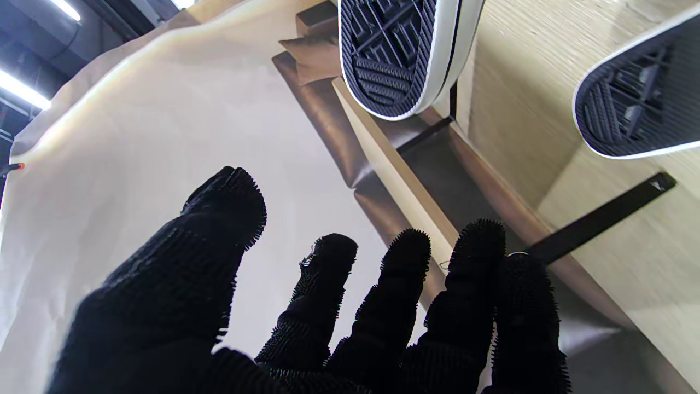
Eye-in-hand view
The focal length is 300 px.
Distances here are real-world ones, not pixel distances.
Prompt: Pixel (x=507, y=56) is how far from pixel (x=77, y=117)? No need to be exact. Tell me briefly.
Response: Straight-line distance, pixel (x=77, y=117) to pixel (x=507, y=56): 36 inches.

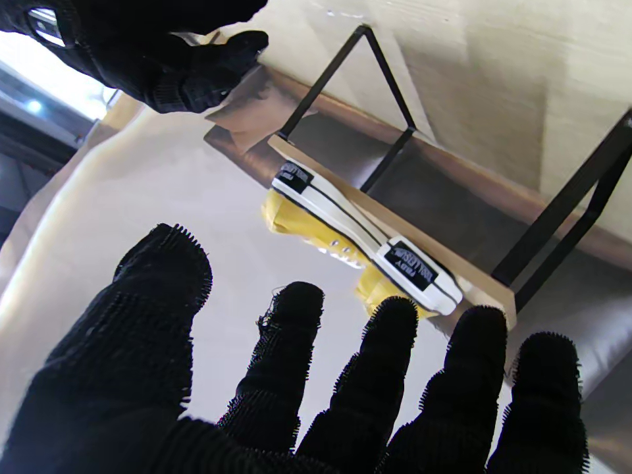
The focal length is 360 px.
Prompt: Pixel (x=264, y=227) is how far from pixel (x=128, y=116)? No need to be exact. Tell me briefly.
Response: Straight-line distance, pixel (x=128, y=116) to pixel (x=264, y=227): 19 inches.

